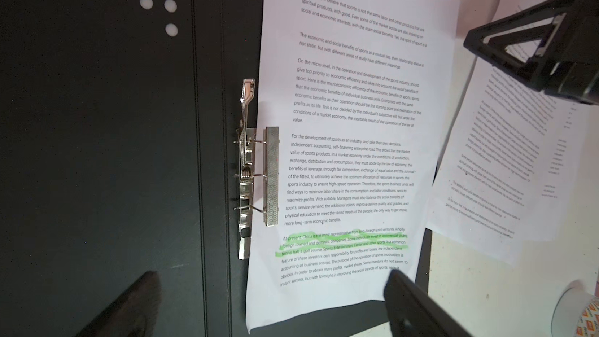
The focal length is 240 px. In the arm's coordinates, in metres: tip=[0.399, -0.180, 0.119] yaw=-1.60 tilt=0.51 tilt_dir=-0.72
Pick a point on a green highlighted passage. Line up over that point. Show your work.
Green highlighted passage: pixel (303, 241)
Going straight down, the gripper lands at: (220, 209)
Offset right in the image ~ 0.074 m
Offset up in the image ~ -0.036 m
Image right, in the arm's axes = (cos(yaw), sin(yaw)) = (cos(-1.60), sin(-1.60)) = (-0.029, -1.000)
Image up, in the arm's axes = (-sin(yaw), cos(yaw)) = (1.000, -0.029)
Move = offset right * image right + offset up * image up = 0.074 * (-0.029, -1.000) + (-0.036) * (1.000, -0.029) = (-0.038, -0.073) m
Target = tip + move = (0.399, -0.180) + (-0.038, -0.073) = (0.361, -0.253) m
Length of the move = sqrt((-0.038)**2 + (-0.073)**2) = 0.082 m
Lined up before moving (within 0.02 m)? 0.082 >= 0.02, so no
